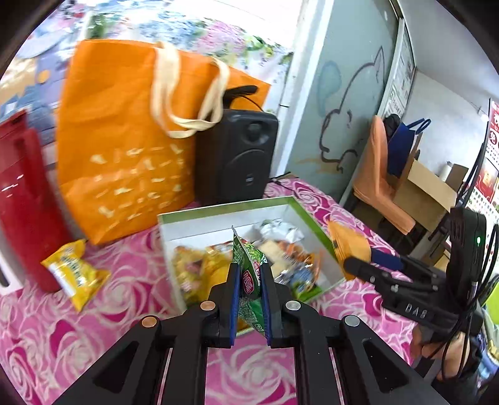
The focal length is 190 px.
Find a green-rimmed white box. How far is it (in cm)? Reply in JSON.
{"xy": [218, 210], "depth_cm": 33.6}
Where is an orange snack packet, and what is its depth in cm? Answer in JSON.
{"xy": [346, 241], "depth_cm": 18.9}
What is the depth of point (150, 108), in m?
0.22
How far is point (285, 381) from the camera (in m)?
0.19
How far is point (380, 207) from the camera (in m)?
0.84
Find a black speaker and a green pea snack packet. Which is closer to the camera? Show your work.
Black speaker: pixel (239, 156), depth ~ 30.0 cm
Green pea snack packet: pixel (248, 271), depth ~ 11.2 cm
Comparison: 11.2 < 30.0
Answer: green pea snack packet
